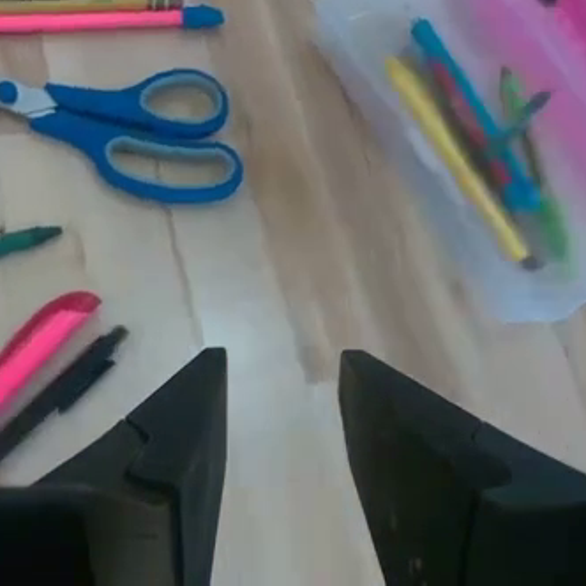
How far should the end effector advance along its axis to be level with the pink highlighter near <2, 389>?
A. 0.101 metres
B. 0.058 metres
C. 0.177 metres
A
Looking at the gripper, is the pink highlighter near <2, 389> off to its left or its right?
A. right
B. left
B
